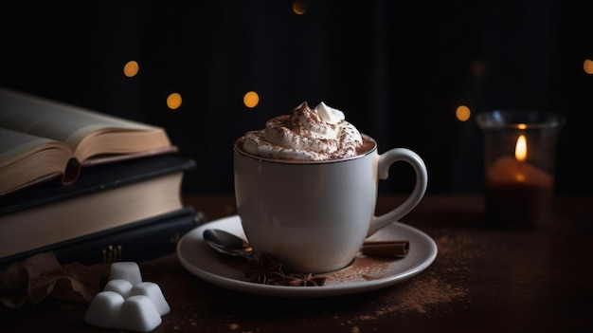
Query: How long is the hot chocolate, measured along its longest visible side?
a. 5 centimetres
b. 3 centimetres
c. 2 centimetres
d. 8 centimetres
Result: d.
Query: Figure out the length of the glass candle holder.
a. 8 centimetres
b. 4 centimetres
Result: a.
Query: Before I do anything, I need to know how wide the cinnamon stick is.
a. 1 centimetre
b. 2 centimetres
Result: a.
Query: which is bigger between the white saucer and the white ceramic mug
a. the white saucer
b. the white ceramic mug
Result: a.
